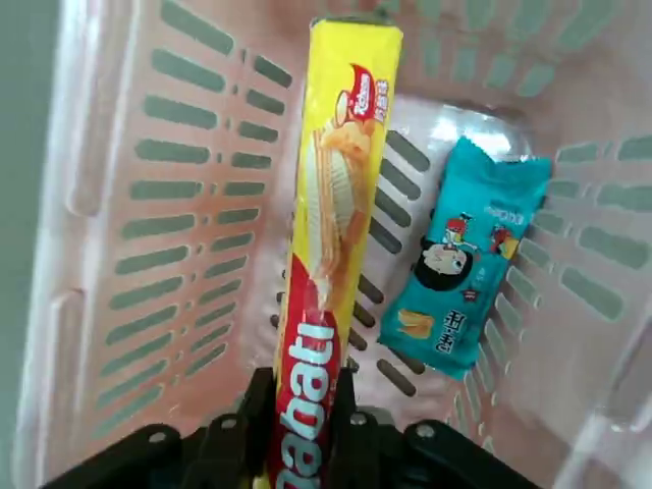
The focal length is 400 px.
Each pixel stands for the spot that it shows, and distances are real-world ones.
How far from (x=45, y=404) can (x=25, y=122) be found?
27.1cm

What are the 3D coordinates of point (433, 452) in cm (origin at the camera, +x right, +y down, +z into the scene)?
(2.5, 5.0, 9.4)

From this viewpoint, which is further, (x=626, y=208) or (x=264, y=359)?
(x=264, y=359)

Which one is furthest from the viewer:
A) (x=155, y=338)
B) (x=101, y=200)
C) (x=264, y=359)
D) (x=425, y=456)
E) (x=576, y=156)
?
(x=264, y=359)

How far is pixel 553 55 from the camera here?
0.151 m

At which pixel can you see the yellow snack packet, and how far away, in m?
(331, 203), 0.106 m

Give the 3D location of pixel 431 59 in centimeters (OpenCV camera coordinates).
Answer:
(5.2, -9.3, 19.5)

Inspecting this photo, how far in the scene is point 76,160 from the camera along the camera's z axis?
0.131 meters

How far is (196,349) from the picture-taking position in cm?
24.3

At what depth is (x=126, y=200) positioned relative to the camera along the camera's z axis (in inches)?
6.02

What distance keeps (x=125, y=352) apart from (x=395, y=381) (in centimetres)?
17.2

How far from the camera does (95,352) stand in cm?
16.5

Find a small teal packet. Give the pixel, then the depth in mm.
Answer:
[465, 274], 217 mm

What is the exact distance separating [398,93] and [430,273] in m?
0.110

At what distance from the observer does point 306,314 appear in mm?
110

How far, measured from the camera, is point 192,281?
0.703ft

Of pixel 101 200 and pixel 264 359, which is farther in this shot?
pixel 264 359

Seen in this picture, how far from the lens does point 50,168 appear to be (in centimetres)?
13.0
